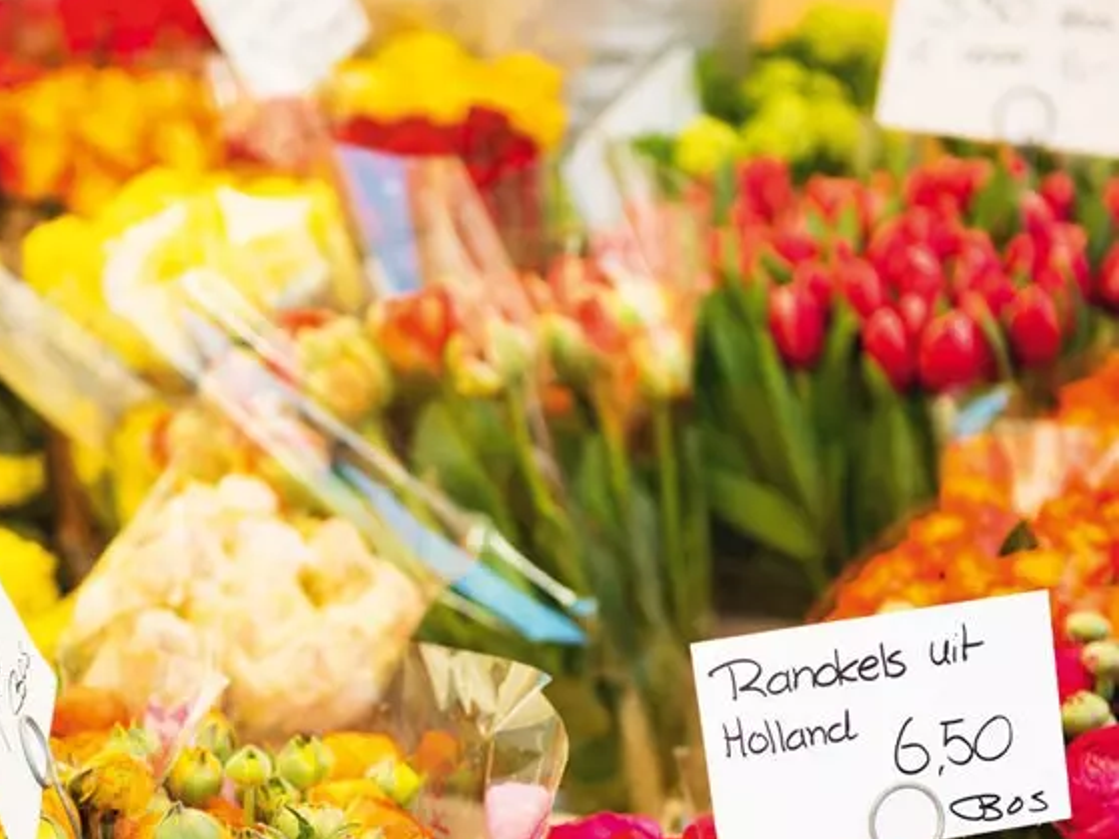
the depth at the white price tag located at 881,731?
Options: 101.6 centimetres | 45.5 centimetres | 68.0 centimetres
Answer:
101.6 centimetres
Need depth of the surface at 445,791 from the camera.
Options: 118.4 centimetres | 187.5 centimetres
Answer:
118.4 centimetres
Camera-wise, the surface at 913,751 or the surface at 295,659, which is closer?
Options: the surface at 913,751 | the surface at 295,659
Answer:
the surface at 913,751
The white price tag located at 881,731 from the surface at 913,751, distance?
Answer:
1.3 centimetres
